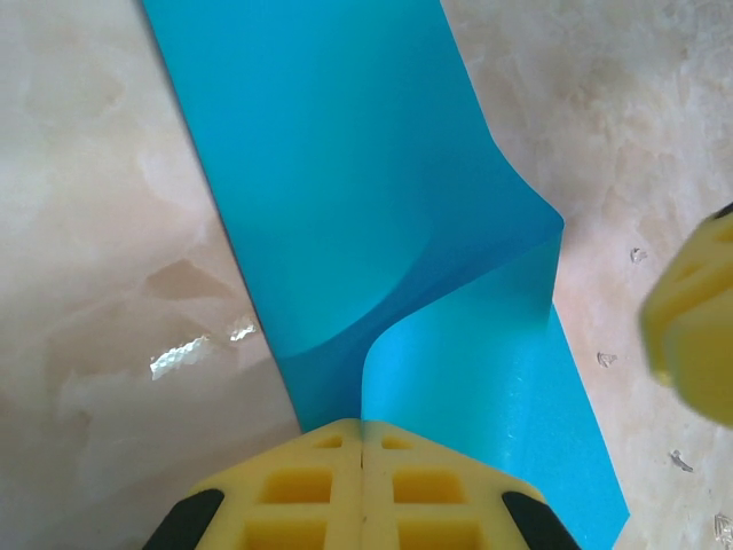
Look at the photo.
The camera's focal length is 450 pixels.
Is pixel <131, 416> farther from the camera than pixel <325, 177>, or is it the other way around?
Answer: pixel <325, 177>
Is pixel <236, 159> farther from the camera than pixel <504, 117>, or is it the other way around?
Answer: pixel <504, 117>
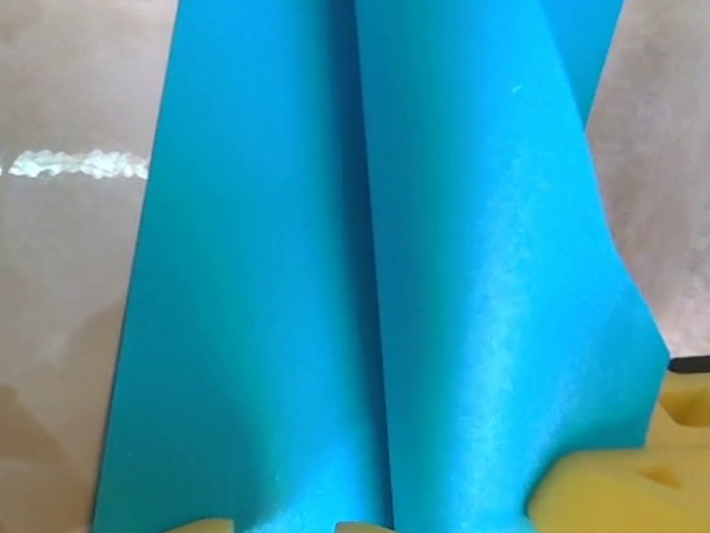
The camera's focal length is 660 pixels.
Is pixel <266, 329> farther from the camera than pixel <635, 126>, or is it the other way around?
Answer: pixel <635, 126>
